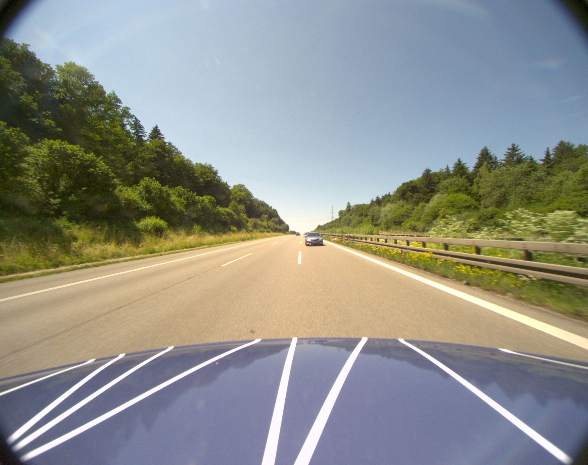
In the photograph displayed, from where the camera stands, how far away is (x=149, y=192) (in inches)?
1024

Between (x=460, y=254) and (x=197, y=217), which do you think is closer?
(x=460, y=254)

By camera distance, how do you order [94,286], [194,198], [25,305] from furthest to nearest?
1. [194,198]
2. [94,286]
3. [25,305]

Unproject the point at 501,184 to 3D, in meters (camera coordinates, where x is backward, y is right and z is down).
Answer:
(-42.94, 42.86, -10.54)

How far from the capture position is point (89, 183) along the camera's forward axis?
17401 mm

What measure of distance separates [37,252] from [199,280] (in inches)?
443

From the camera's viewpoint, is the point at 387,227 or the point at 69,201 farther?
the point at 387,227

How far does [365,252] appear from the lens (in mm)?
14216

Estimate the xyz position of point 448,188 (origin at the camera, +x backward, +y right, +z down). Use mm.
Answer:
(-62918, 46682, -14083)

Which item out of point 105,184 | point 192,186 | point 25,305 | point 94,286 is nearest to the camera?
point 25,305

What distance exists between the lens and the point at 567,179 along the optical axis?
1671 inches

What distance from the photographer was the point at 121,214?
21.0 meters

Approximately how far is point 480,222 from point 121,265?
164ft

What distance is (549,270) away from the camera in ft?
16.6

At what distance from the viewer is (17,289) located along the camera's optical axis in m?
7.12

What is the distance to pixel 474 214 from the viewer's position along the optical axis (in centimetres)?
4173

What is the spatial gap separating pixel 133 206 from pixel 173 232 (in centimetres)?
501

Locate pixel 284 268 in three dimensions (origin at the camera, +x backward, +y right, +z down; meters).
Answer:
(-9.60, -0.50, 1.54)

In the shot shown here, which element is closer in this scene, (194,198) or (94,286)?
(94,286)

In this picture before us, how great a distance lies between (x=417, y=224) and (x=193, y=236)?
55.5 m

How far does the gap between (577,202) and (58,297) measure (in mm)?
44018

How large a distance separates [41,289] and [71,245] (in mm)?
9600

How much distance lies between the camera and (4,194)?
43.4ft
